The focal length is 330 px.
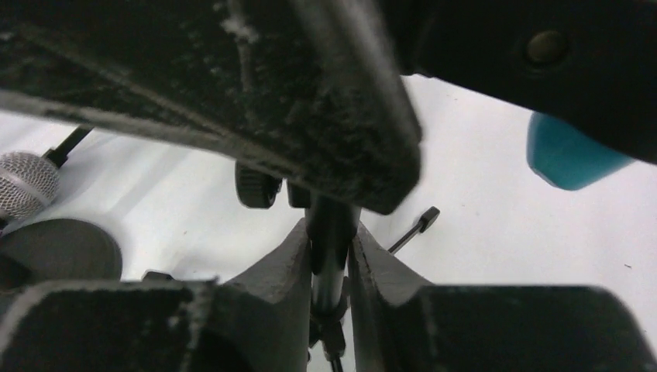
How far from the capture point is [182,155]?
0.319 meters

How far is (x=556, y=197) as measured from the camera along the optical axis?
0.918ft

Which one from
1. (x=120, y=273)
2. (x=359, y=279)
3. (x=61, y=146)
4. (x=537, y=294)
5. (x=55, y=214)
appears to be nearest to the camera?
(x=537, y=294)

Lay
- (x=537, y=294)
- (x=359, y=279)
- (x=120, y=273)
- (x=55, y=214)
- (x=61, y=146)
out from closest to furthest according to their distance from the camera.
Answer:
(x=537, y=294) → (x=359, y=279) → (x=120, y=273) → (x=55, y=214) → (x=61, y=146)

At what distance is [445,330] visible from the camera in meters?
0.034

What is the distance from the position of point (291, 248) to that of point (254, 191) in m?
0.024

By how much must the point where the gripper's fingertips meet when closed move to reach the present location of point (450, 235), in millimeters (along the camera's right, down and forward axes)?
(93, 20, 109)

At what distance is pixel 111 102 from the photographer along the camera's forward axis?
47mm

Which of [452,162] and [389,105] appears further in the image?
[452,162]

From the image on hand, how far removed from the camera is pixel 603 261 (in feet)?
0.794

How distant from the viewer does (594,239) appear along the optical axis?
0.831 ft

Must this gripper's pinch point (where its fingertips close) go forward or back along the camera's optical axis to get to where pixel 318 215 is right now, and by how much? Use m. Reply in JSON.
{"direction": "back", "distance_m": 0.041}

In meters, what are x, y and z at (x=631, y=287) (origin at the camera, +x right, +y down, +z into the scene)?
(0.209, 0.070, 0.229)

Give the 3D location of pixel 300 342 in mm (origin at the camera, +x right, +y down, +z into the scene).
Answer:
(-8, 40, 86)

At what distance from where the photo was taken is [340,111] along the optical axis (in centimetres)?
4.3

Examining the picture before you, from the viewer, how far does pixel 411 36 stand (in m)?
0.057

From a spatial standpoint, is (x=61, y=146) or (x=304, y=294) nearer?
(x=304, y=294)

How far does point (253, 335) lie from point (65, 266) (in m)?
0.253

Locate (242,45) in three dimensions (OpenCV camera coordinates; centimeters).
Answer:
(-1.1, -1.7, 4.1)

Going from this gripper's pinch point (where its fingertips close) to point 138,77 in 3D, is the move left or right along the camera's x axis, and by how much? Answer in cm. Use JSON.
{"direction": "left", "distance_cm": 2.7}

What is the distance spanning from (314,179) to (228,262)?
0.215m

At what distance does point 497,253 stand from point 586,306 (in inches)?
9.43

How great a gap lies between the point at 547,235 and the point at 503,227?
0.106ft

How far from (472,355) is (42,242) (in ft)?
1.016

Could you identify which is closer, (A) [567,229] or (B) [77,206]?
(A) [567,229]

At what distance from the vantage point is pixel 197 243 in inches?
10.12

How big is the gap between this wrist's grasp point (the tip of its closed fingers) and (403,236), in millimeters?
122
